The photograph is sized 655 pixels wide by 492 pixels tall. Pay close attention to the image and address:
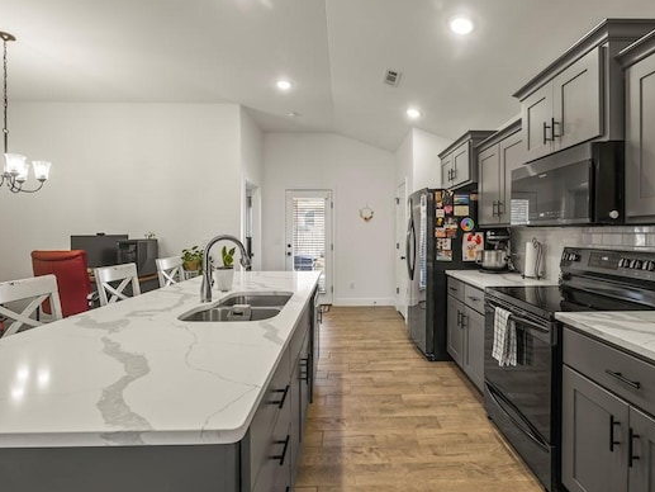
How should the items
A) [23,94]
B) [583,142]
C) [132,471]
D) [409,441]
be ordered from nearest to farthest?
[132,471]
[583,142]
[409,441]
[23,94]

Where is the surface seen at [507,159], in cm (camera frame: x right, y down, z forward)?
(149, -72, 297)

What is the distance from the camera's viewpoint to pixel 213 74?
13.4ft

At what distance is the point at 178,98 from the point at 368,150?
2.96m

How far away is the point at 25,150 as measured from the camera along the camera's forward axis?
510 cm

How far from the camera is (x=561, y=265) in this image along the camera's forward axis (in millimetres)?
2463

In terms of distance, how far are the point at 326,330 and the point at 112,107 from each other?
3987 millimetres

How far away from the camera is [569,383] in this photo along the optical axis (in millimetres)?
1626

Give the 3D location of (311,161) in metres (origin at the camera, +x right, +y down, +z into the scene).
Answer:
(-0.26, -1.42, 6.30)

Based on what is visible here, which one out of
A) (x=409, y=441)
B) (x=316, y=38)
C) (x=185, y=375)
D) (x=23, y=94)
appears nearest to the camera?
(x=185, y=375)

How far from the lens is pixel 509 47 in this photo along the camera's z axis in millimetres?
2548

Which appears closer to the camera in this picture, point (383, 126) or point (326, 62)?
point (326, 62)

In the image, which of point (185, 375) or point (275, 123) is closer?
point (185, 375)

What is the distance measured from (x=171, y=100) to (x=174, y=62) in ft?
3.72

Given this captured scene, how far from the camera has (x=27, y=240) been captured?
514 centimetres

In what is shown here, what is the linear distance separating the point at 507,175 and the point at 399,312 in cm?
319

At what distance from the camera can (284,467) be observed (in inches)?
54.6

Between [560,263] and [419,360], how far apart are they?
1755 millimetres

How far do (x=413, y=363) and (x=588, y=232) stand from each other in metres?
1.99

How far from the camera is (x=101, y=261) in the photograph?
15.4 feet

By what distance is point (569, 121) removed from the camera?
192 cm

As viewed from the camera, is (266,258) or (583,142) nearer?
(583,142)

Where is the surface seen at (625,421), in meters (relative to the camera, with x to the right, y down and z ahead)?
(1.08, 0.64, 1.30)
